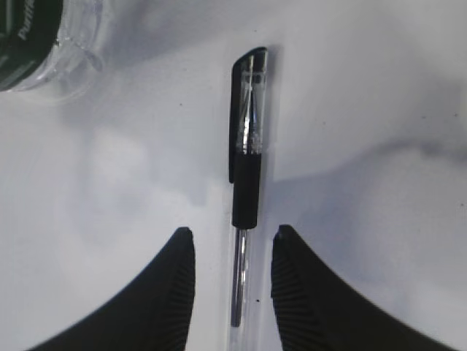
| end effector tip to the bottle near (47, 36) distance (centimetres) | 8 |
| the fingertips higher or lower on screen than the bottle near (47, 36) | lower |
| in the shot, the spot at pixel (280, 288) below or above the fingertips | below |
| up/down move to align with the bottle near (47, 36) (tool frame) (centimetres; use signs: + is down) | -6 |
